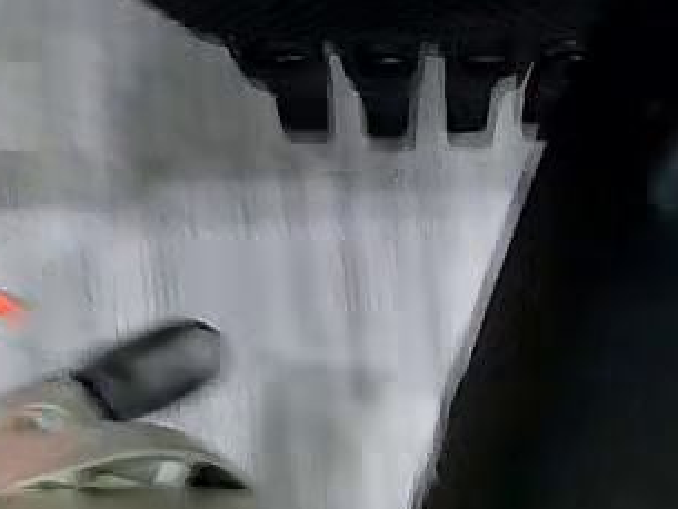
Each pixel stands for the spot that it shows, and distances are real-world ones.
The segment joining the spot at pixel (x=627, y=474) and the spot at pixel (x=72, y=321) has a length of 59.8 cm.
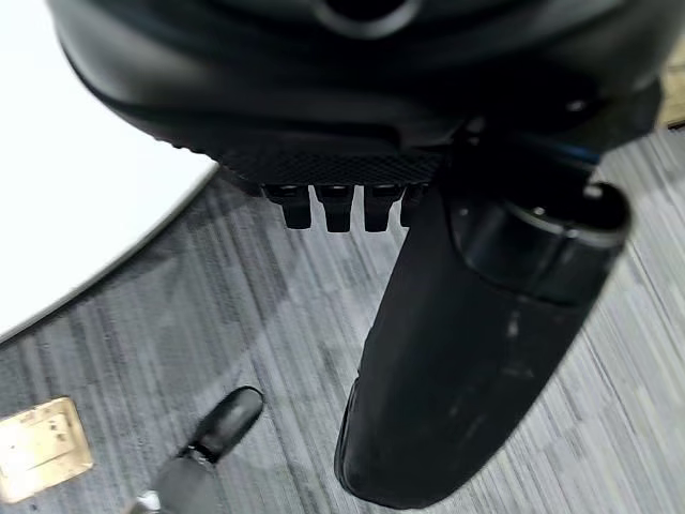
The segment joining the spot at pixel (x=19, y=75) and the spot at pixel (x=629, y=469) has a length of 126.8 cm.
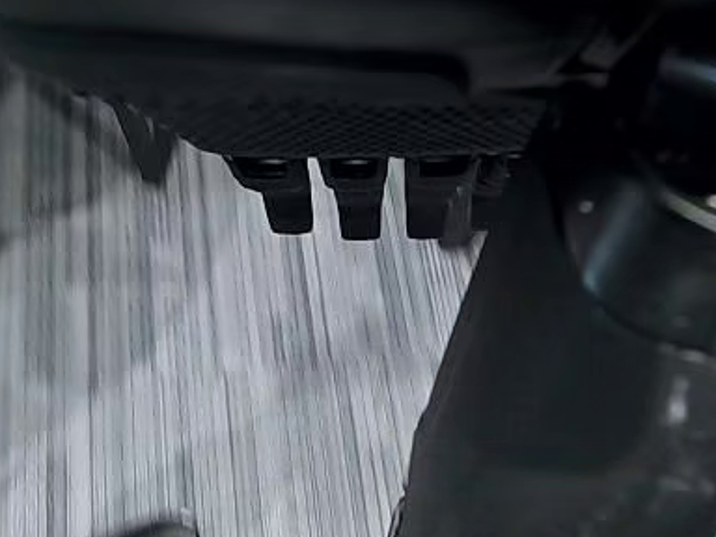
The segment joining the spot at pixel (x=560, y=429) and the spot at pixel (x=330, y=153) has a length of 5.2 cm.
